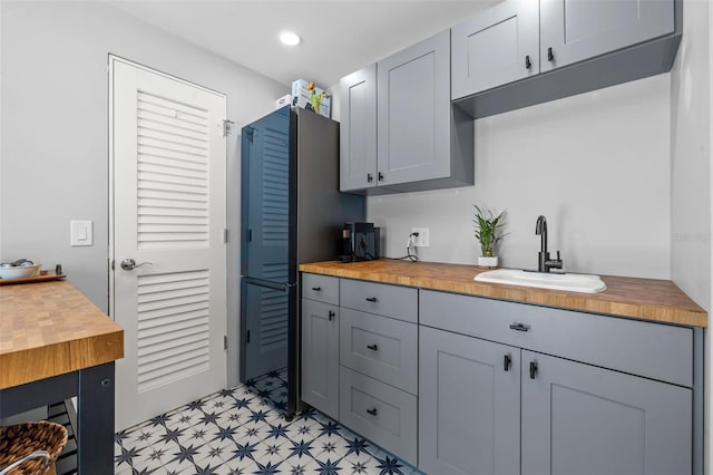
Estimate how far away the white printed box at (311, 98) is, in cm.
247.3
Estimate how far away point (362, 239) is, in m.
2.19
